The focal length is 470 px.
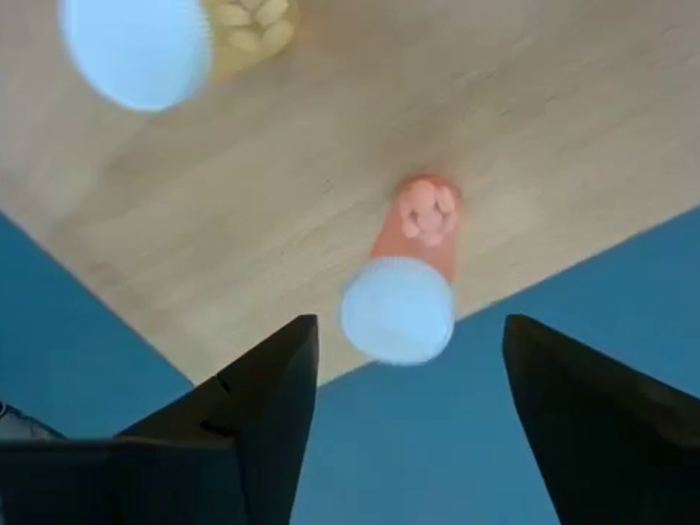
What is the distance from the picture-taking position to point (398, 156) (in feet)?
0.50

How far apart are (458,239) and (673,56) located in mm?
79

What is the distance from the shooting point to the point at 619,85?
0.408 ft

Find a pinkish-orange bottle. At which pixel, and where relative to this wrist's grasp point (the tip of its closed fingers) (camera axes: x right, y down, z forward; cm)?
(407, 277), offset (-0.5, -1.4, -0.4)

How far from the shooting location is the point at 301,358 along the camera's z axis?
0.09m

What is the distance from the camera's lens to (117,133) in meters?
0.17

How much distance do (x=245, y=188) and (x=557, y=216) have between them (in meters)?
0.11

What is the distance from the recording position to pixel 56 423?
37.4 cm

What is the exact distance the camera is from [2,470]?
0.04m

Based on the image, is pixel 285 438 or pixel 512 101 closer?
pixel 285 438

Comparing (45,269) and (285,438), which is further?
(45,269)

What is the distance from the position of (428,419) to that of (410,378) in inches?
1.25

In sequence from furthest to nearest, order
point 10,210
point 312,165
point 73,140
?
point 10,210, point 73,140, point 312,165

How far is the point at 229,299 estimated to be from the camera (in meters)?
0.20

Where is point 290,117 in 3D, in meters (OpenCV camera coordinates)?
(-0.019, -0.047, 0.155)

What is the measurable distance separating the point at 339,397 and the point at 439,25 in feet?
0.69

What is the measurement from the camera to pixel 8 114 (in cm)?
18.3

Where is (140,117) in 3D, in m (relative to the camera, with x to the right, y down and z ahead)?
(-0.073, -0.051, 0.169)
